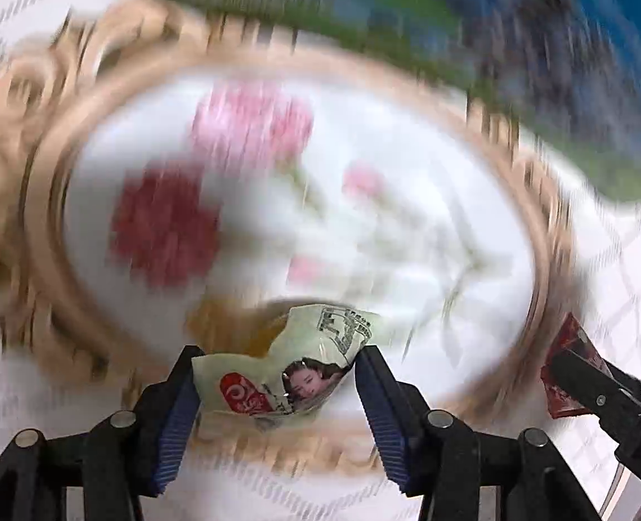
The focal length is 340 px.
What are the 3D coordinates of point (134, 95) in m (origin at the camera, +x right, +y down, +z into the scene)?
(-0.074, -0.069, 0.117)

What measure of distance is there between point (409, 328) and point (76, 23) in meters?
0.212

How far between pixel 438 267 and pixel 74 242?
0.545 ft

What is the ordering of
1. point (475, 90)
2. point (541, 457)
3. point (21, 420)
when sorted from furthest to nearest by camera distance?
point (475, 90) > point (21, 420) > point (541, 457)

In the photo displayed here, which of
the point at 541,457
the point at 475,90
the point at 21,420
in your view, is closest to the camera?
the point at 541,457

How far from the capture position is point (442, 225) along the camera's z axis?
0.537 ft

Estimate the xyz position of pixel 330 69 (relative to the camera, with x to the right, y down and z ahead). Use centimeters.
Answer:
(0.6, -8.6, 14.1)

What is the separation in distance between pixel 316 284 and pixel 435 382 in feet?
0.288

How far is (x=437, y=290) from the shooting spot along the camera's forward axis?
16.6cm

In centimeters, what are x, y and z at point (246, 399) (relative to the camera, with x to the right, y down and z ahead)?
(-2.3, 4.4, 10.2)

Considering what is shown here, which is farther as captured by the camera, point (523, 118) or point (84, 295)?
point (523, 118)

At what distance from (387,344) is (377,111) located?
109 mm

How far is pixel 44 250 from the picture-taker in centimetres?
11.2

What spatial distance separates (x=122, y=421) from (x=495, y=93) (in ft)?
0.760

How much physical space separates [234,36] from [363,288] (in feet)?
0.415

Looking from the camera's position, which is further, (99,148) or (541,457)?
(99,148)

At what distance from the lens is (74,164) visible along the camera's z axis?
0.369 ft

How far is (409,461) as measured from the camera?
6.6 centimetres

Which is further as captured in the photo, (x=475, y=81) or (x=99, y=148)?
(x=475, y=81)

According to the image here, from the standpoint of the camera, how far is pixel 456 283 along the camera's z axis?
169 mm

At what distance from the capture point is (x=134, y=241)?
12.4 cm

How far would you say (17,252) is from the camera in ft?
0.348

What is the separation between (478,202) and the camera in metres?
0.169
